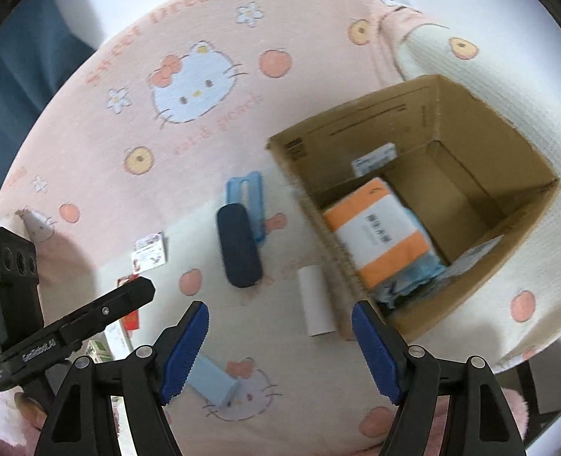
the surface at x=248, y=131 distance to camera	17.9 in
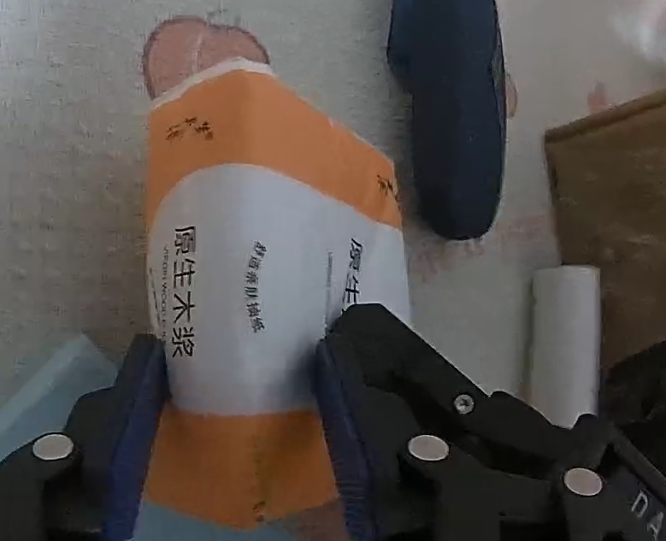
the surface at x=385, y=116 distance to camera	9.2 in
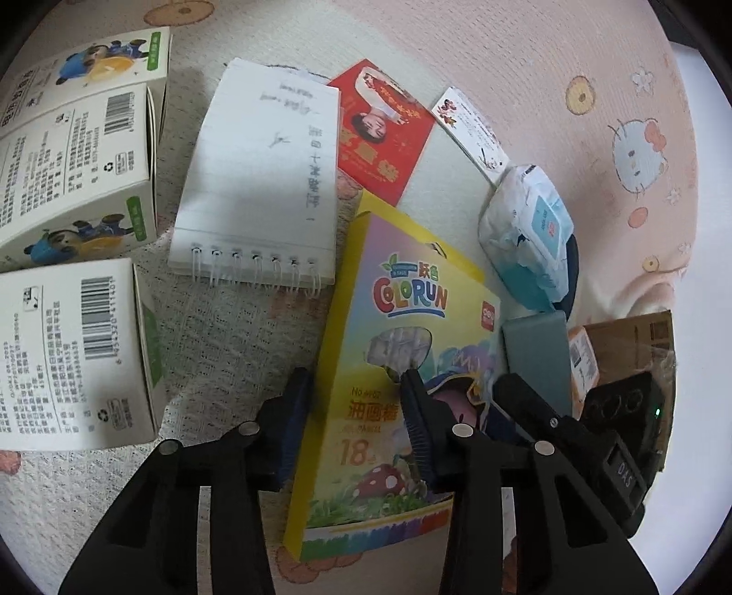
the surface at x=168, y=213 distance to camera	3.6 in
